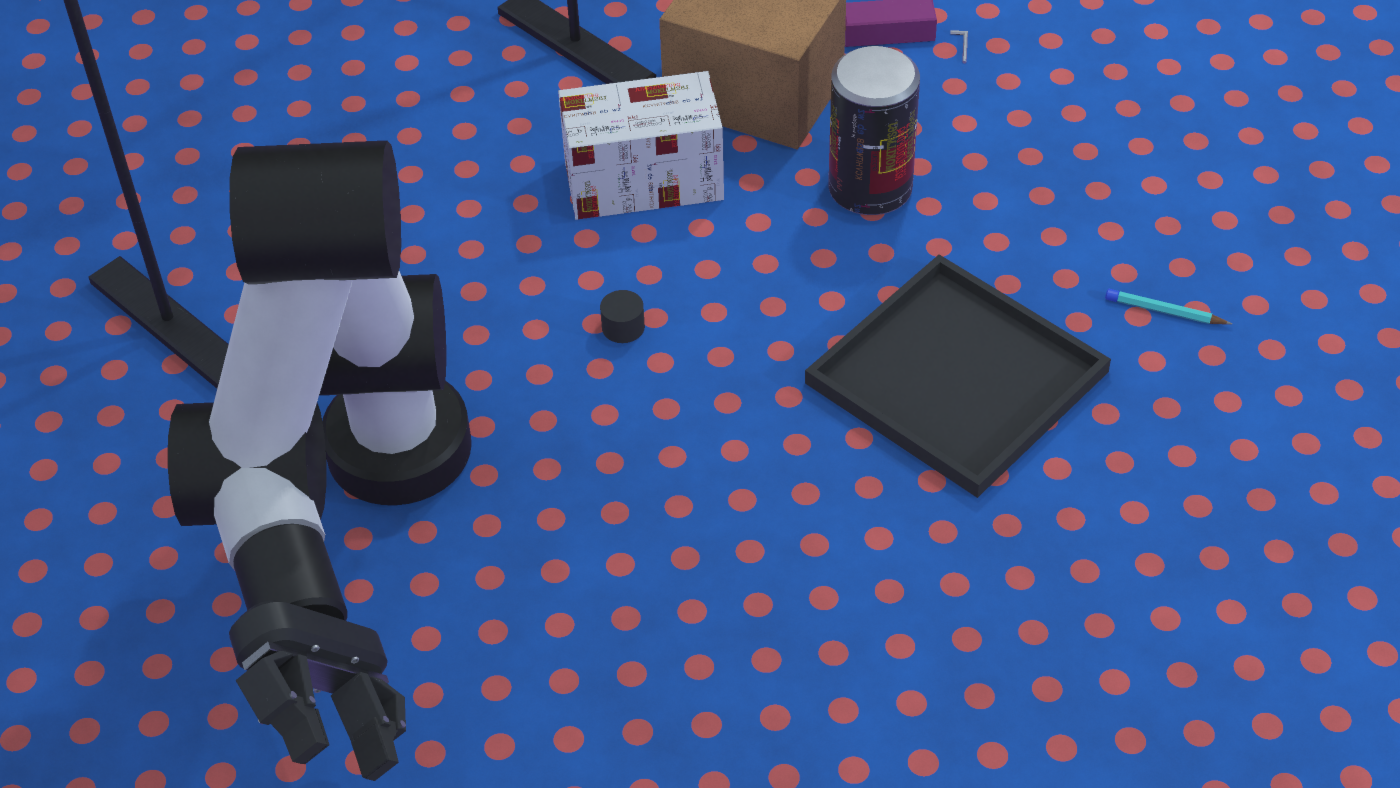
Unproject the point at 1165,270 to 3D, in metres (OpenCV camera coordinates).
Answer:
(0.353, -0.094, 1.697)

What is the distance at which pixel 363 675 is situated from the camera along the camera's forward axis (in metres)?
1.342

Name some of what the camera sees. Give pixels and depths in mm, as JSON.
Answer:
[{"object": "box", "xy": [759, 59], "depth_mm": 1737}, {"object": "block", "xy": [889, 22], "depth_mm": 1852}]

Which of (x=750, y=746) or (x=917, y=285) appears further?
(x=917, y=285)

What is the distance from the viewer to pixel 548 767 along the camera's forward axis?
143.0 cm

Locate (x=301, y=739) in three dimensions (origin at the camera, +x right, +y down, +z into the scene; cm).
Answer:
(-22.7, 19.6, 127.2)

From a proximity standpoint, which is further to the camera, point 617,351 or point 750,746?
point 617,351

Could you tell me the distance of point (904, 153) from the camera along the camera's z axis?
1.699 m

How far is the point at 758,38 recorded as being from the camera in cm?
173.6

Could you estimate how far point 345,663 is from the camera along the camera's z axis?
134.0 centimetres

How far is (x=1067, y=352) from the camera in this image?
1642mm

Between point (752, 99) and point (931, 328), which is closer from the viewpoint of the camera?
point (931, 328)

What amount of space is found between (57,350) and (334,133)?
0.295 m

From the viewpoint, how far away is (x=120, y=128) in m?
1.827

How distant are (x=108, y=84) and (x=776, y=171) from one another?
56.5 centimetres

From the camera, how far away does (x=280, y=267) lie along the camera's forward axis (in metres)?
1.260

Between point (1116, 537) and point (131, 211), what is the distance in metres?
0.727

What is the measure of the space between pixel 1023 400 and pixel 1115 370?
7.6cm
